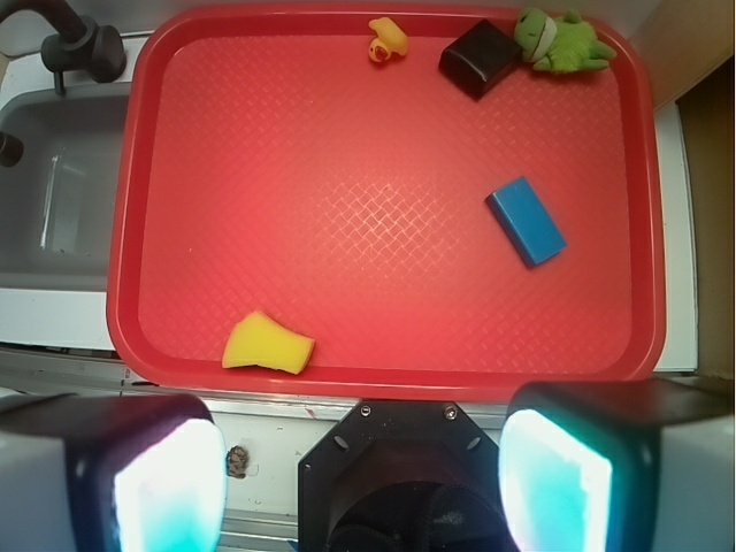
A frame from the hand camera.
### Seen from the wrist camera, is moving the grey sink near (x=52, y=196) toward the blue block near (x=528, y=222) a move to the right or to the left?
Right.

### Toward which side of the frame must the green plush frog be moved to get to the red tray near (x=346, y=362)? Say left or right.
Left.

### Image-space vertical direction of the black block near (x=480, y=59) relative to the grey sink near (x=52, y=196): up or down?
Up.

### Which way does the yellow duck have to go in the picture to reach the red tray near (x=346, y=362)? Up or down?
Down.

